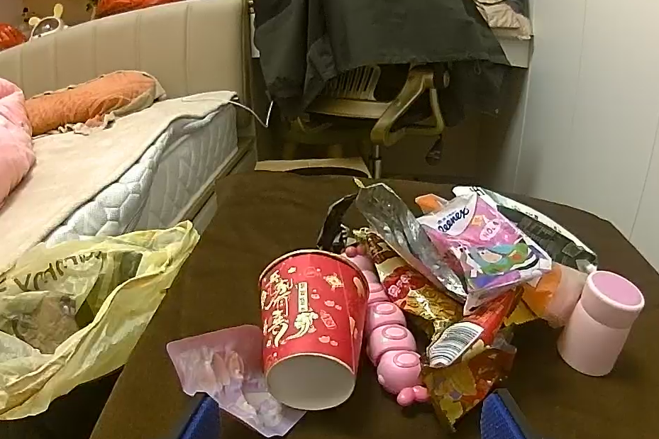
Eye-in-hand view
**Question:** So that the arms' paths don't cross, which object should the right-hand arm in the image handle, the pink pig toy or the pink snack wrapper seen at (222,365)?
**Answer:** The pink pig toy

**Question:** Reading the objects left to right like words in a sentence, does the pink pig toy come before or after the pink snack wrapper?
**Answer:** After

